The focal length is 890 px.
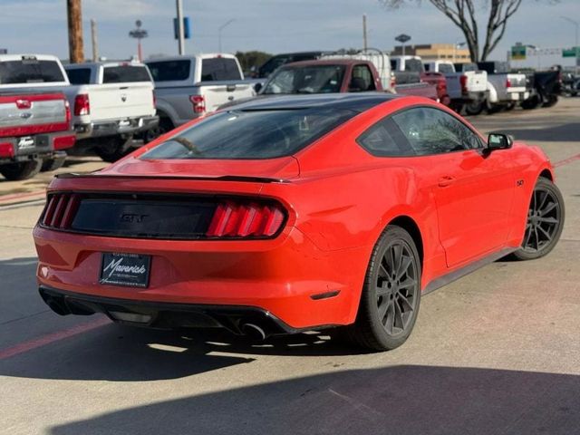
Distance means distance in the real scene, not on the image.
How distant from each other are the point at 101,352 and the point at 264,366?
3.53 ft

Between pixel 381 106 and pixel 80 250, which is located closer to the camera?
pixel 80 250

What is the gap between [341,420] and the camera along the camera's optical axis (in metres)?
4.19

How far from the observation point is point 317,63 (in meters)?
16.5

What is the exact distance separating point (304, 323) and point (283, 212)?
0.60 m

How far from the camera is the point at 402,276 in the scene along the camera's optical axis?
5254 mm

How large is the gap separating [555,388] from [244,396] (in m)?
1.58

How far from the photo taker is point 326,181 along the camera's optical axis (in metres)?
4.76

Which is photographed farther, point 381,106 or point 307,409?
point 381,106

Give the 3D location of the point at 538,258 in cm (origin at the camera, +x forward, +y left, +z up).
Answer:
(740, -208, -34)

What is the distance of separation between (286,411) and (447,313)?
76.9 inches

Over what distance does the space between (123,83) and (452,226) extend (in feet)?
38.8

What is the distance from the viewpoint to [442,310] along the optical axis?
600 cm

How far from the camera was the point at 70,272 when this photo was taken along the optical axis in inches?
194

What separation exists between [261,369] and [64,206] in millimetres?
1460

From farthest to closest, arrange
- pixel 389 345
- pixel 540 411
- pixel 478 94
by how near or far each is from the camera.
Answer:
1. pixel 478 94
2. pixel 389 345
3. pixel 540 411

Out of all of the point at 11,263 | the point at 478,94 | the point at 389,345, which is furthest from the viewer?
the point at 478,94

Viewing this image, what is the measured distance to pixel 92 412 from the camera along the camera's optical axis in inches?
173

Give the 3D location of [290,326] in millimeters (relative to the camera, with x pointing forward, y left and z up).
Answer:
(4504, -2, -554)

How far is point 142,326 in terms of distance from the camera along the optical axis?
15.6ft

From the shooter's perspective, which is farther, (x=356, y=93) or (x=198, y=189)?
(x=356, y=93)

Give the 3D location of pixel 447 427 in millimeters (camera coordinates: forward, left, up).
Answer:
(4055, -719, -959)

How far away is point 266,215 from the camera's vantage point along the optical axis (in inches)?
175
